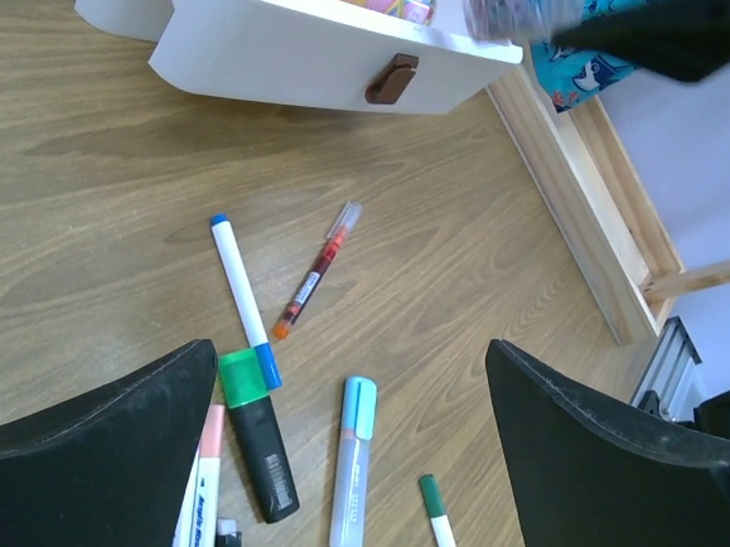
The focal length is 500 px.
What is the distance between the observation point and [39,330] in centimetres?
25.7

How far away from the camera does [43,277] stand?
26.7 centimetres

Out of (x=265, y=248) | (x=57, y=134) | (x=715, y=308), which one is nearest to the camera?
(x=57, y=134)

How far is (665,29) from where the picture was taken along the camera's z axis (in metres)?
0.233

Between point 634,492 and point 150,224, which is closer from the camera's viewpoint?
point 634,492

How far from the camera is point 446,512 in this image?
390 millimetres

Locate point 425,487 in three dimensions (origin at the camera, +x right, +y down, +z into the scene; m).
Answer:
(0.047, 0.167, 0.379)

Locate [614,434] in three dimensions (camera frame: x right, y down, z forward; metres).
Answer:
(0.040, 0.026, 0.077)

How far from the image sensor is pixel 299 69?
11.27 inches

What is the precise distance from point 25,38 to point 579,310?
61.8cm

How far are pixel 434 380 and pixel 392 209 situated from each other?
0.161m

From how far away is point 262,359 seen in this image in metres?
0.321

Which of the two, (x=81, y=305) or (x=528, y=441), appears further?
(x=81, y=305)

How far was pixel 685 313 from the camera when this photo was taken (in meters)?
0.831

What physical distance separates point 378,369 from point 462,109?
0.369m

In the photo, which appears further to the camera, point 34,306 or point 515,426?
point 34,306

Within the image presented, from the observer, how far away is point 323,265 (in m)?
0.382

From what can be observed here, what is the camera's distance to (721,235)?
75.5 centimetres

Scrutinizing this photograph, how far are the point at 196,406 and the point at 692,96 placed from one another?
841 millimetres

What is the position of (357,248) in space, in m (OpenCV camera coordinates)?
(-0.006, -0.021, 0.421)

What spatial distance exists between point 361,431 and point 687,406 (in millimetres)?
672

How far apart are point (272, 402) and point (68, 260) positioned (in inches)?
5.88

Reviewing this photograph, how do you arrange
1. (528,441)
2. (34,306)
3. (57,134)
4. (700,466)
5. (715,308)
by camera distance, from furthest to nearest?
(715,308) > (57,134) > (34,306) > (528,441) > (700,466)
